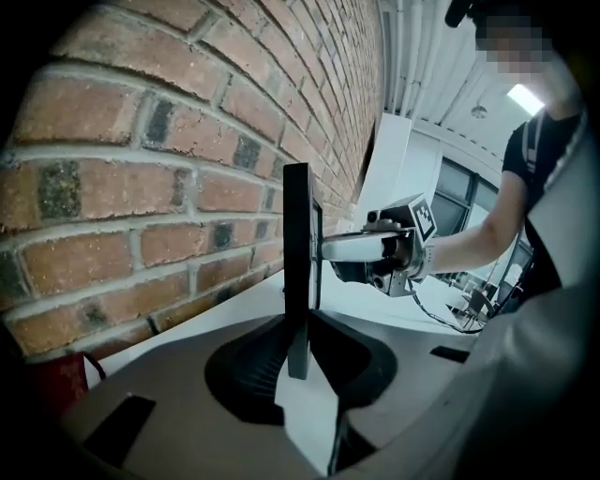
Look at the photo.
Is it the point at x=403, y=283 or the point at x=386, y=319 that's closer to the camera?
A) the point at x=386, y=319 B) the point at x=403, y=283
B) the point at x=403, y=283
The point at x=376, y=245 nearer to the lens than the point at x=300, y=333?
A) Yes B) No
B) No
distance camera the point at x=265, y=250
A) 0.063 metres B) 0.029 metres C) 0.138 metres D) 0.304 metres
D) 0.304 metres
What is the distance between the camera and the point at x=414, y=157?
A) 0.943 metres B) 3.350 metres C) 1.777 metres
C) 1.777 metres
I want to know how far the point at x=204, y=256 is from the camera.
A) 0.170 metres B) 0.080 metres
A) 0.170 metres
How far is the point at x=376, y=245 from the point at x=414, y=157?
A) 0.379 metres B) 2.790 metres C) 0.737 metres D) 1.434 metres
B) 2.790 metres
